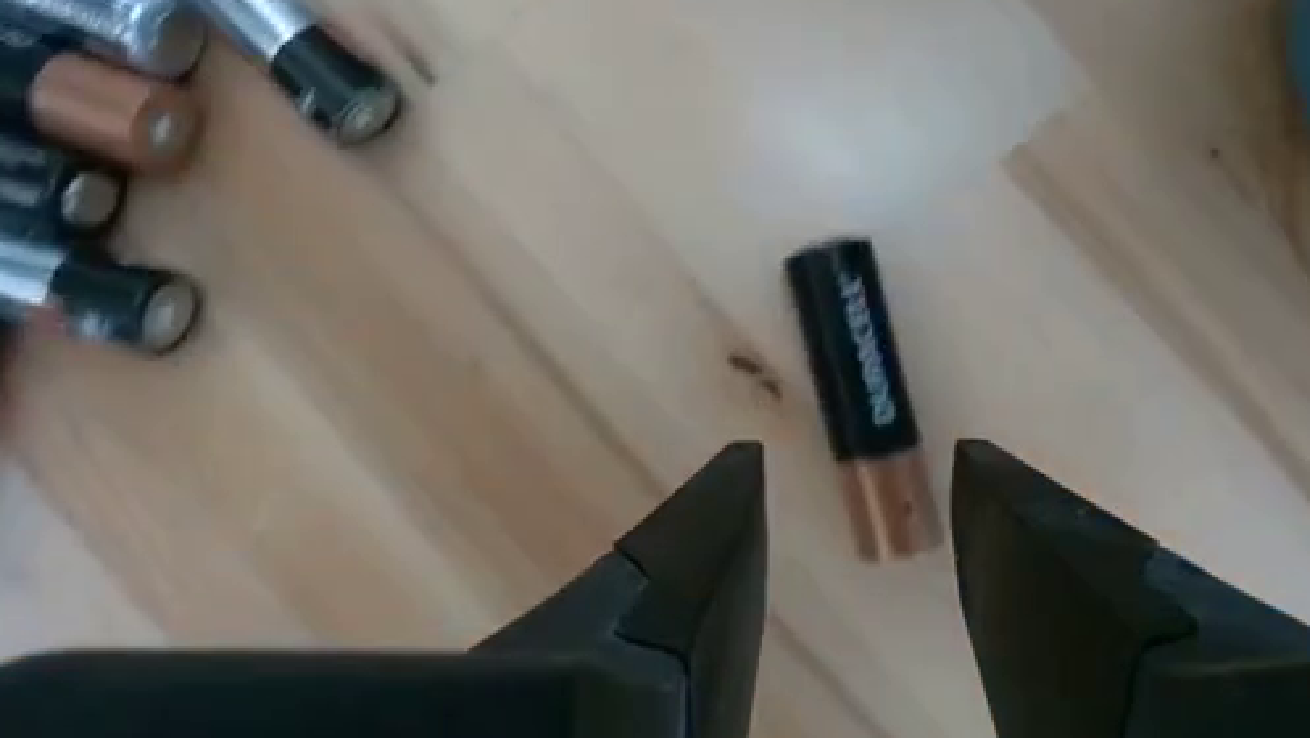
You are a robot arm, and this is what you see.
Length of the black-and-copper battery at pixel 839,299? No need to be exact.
about 0.05 m
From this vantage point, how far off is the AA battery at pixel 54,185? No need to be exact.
about 0.13 m
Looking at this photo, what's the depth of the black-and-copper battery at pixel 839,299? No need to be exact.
about 0.13 m
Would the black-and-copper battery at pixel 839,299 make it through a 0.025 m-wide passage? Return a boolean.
true
